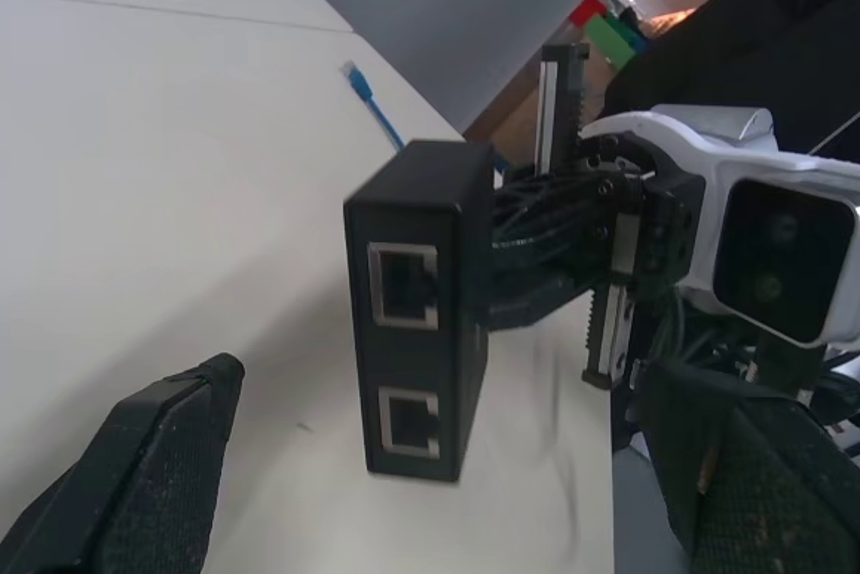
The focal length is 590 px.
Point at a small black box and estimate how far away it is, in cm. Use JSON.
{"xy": [418, 225], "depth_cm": 9.2}
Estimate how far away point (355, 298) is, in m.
0.100
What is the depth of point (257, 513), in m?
0.172
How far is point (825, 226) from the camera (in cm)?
13.7
